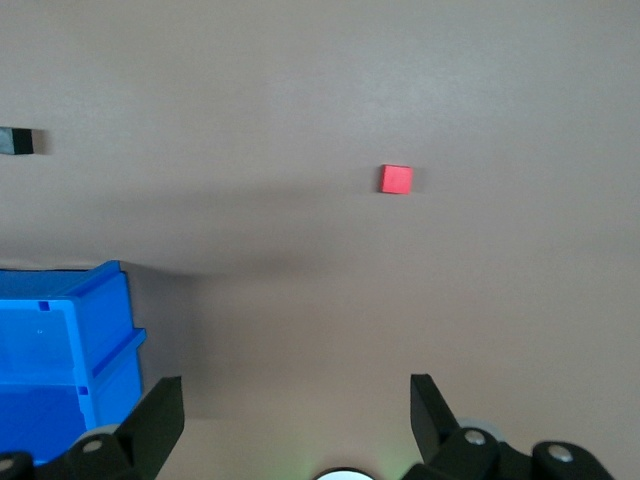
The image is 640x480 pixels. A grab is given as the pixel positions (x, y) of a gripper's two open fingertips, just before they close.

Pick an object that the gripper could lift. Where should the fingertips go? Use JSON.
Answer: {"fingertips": [[374, 177], [415, 179]]}

